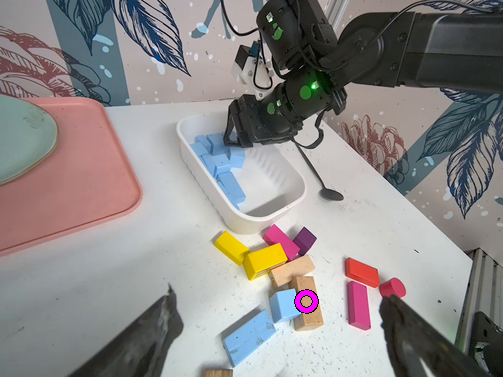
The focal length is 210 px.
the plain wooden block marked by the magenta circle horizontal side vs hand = Right.
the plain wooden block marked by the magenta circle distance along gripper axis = 0.129 metres.
